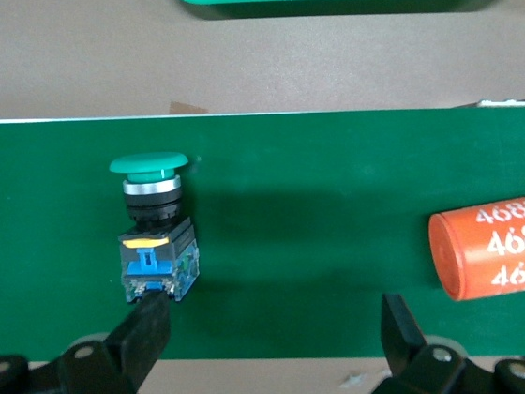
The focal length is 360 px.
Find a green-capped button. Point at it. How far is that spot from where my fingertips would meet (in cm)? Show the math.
Where the fingertips would meet: at (278, 302), depth: about 16.4 cm
Green-capped button: at (144, 168), depth: about 18.5 cm
Ahead = object depth - fingertip depth = 18.5 - 16.4 = 2.1 cm
Right of the fingertips: about -7.0 cm
Down from the fingertips: about -6.1 cm
Straight-line distance = sqrt(ahead^2 + right^2 + down^2) = sqrt(2.1^2 + (-7.0)^2 + (-6.1)^2) = 9.5 cm
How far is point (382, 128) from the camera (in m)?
0.206
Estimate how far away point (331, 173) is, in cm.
20.8
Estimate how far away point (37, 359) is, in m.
0.219
